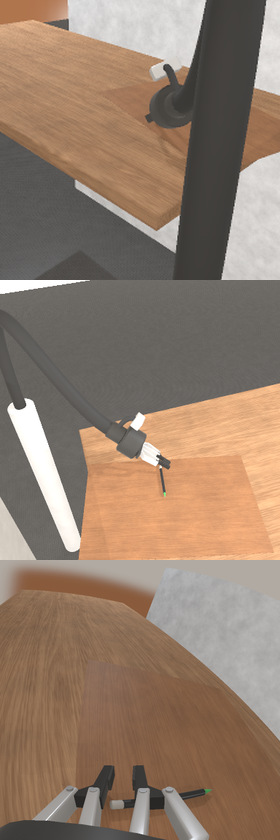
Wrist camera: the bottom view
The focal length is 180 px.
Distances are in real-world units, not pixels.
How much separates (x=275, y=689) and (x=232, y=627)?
0.937 feet

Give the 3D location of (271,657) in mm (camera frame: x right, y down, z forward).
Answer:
(425, -140, 456)

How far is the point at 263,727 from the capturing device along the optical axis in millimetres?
313

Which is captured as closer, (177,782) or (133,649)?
(177,782)

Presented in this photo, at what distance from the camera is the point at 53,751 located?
0.14 metres

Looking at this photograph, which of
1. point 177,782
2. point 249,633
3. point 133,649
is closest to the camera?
point 177,782

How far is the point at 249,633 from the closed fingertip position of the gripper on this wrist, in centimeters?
62.7

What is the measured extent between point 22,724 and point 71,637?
0.25 metres

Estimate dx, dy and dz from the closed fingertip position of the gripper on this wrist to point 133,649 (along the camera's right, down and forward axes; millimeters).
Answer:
(-1, -168, 253)

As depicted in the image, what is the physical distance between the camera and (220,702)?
0.33m

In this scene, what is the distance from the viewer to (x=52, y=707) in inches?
7.08

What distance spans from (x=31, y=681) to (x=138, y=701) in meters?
0.14

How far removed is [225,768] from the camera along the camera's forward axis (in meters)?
0.19

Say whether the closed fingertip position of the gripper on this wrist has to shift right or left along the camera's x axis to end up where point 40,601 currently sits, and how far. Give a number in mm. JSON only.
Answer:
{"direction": "left", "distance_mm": 359}

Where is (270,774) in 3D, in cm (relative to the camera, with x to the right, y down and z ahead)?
(19.7, 11.3, 20.3)

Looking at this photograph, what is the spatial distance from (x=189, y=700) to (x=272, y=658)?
40.5 cm

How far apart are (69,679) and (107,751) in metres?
0.12

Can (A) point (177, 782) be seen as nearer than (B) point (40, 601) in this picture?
Yes

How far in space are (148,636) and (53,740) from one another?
0.44 metres

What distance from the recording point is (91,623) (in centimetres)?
45.3

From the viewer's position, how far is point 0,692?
16.4 cm

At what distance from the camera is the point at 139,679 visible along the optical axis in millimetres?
289

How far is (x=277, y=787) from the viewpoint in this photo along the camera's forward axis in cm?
18.4

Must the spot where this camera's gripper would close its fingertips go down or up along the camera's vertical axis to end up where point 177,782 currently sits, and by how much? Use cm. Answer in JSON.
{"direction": "down", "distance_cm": 2.4}

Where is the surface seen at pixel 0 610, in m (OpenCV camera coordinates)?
(-0.415, -0.265, 0.365)

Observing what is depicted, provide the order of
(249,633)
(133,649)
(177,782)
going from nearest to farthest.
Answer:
(177,782) < (133,649) < (249,633)
